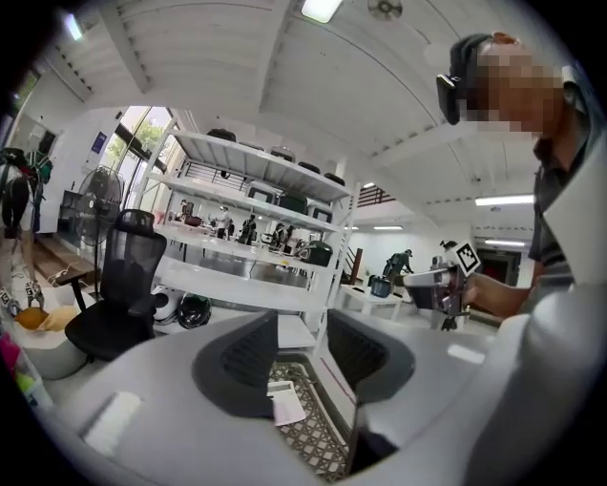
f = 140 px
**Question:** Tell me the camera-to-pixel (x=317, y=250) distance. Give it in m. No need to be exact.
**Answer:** 1.4 metres

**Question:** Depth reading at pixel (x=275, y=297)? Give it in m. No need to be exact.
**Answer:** 1.4 metres

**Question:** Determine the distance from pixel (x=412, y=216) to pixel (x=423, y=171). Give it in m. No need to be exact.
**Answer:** 1.8 metres

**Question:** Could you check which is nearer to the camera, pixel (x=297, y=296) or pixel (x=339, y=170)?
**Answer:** pixel (x=297, y=296)

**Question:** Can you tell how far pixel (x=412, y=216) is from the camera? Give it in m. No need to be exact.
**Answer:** 3.3 metres

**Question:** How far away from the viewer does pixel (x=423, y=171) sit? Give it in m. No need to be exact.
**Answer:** 1.8 metres

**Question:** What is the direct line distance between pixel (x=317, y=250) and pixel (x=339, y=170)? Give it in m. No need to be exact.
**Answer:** 1.4 metres

